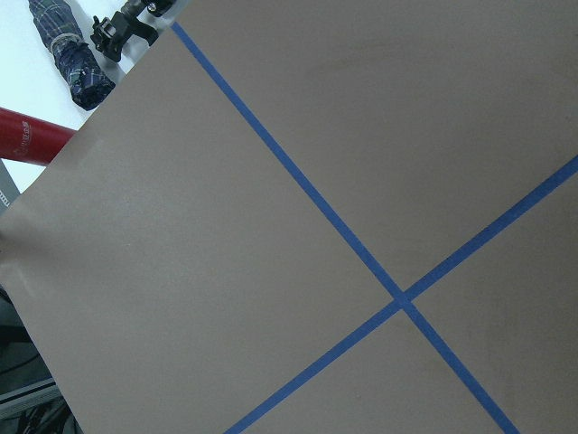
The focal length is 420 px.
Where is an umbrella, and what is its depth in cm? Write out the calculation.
Position in the image: (91, 86)
Opposite edges: (54, 58), (83, 41)
Apparent span = √((83 − 54)² + (58 − 41)²) = 34 px
True span ≈ 5.0 cm
Depth = focal length × true span / apparent span = 420 × 5.0 / 34 = 61.8 cm
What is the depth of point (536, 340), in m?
0.350
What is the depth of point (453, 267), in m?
0.374
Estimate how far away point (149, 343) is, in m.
0.479
